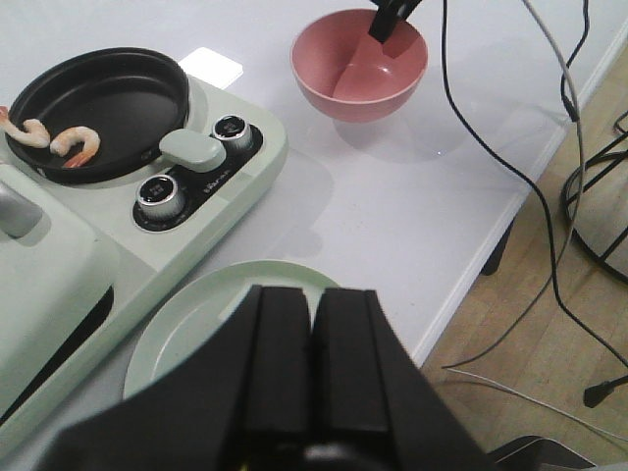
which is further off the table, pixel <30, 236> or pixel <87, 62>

Pixel <30, 236> is higher.

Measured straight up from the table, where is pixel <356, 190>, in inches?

Its height is 0.0 in.

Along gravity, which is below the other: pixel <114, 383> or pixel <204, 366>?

Pixel <114, 383> is lower.

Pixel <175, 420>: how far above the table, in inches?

It's 11.7 in up.

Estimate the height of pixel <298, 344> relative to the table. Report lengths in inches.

It's 10.9 in up.

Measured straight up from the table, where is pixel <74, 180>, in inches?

It's 2.5 in up.

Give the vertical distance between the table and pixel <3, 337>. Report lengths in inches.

It's 4.3 in up.

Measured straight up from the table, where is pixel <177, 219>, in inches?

Its height is 2.5 in.

